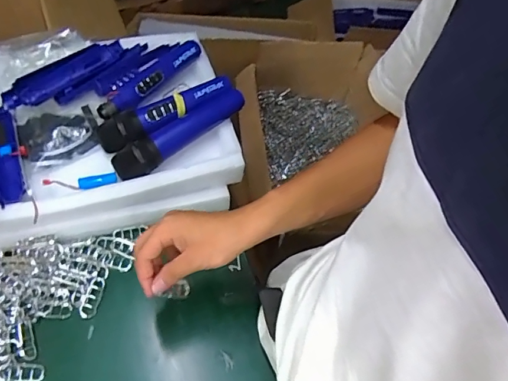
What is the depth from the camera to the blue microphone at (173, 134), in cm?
58.1
